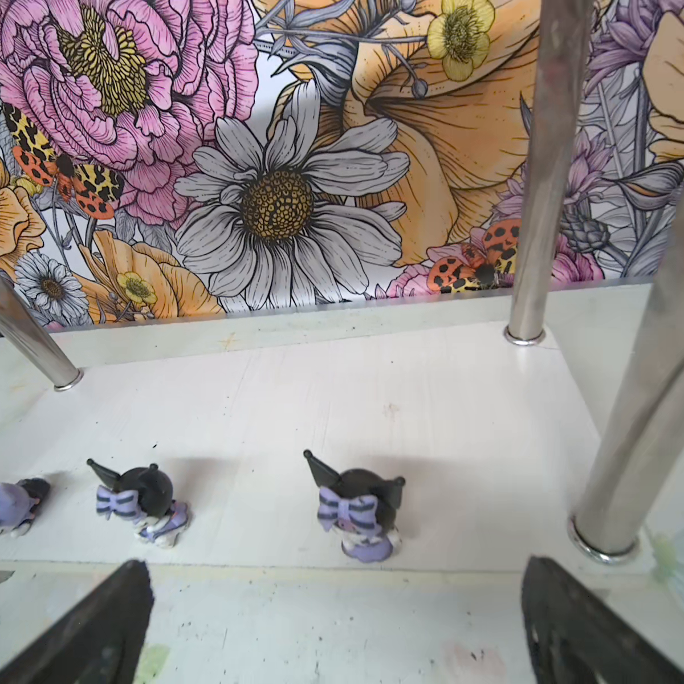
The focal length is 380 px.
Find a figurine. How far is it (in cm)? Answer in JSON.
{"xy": [137, 495], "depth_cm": 22.0}
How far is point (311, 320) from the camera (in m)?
0.522
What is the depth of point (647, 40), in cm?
33.7
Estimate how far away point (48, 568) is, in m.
0.268
